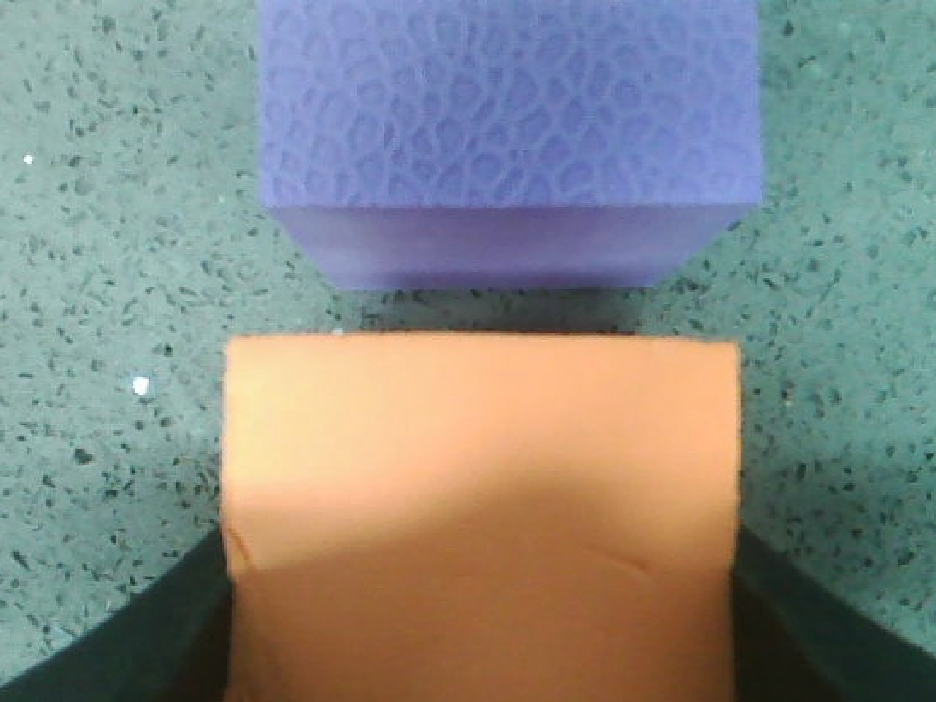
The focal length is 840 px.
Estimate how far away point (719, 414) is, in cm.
10.0
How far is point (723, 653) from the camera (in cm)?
9.8
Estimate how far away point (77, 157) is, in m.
0.162
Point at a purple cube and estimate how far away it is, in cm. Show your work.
Location: (456, 144)
Edge pixels: (262, 144), (760, 144)
Size in the image = 760 - 262 = 498 px
True size ≈ 6.0 cm
Depth = focal length · true size / size in the image = 840 · 6.0 / 498 = 10.1 cm
